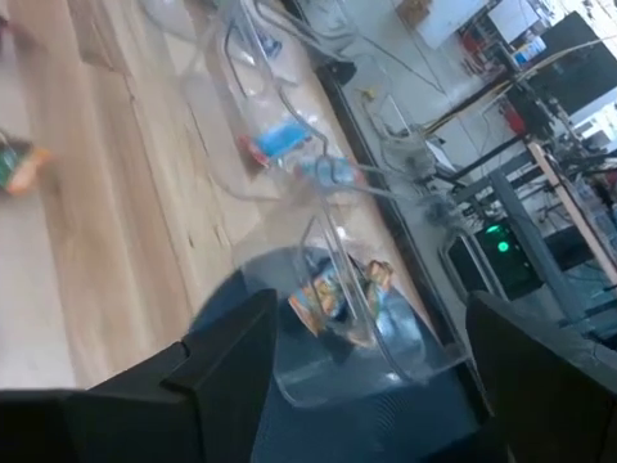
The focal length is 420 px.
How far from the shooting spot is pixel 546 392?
2.73 inches

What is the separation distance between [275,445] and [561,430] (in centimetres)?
24.9

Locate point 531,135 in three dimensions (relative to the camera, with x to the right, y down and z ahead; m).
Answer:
(1.658, -0.711, 2.992)

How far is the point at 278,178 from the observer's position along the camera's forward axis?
0.441 meters

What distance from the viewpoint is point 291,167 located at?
468mm

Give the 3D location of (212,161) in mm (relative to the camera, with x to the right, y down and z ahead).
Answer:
(-86, -63, 385)

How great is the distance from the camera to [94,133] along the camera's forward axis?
31.1cm

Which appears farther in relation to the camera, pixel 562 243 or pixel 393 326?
pixel 562 243

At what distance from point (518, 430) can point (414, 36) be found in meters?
4.759

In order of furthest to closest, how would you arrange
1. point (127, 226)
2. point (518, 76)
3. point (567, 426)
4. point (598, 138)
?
point (598, 138)
point (518, 76)
point (127, 226)
point (567, 426)

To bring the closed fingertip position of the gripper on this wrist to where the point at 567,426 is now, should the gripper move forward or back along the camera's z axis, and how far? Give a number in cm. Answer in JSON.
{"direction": "back", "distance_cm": 4.4}

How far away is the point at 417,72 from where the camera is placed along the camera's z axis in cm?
415.8

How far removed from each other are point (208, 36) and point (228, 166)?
18.5 cm

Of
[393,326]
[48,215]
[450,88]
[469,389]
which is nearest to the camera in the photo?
[48,215]

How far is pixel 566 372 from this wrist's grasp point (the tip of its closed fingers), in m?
0.050

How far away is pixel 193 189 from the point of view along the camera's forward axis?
351 mm

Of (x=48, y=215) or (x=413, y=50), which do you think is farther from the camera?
(x=413, y=50)

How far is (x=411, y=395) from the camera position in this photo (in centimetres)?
41.0

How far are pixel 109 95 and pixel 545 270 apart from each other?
283.3cm

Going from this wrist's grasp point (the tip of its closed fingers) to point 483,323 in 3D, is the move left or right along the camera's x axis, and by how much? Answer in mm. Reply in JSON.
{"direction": "right", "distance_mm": 23}

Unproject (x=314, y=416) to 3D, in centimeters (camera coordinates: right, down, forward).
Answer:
(0.5, 13.9, 31.3)

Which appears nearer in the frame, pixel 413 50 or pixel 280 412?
pixel 280 412

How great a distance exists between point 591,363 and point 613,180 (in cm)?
385.5

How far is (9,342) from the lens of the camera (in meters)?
0.213

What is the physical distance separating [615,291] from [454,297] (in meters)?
2.587

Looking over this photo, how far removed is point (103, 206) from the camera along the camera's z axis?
28.6 centimetres

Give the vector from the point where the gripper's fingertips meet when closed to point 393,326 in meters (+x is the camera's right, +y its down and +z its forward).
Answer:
(0.072, 0.079, 0.322)
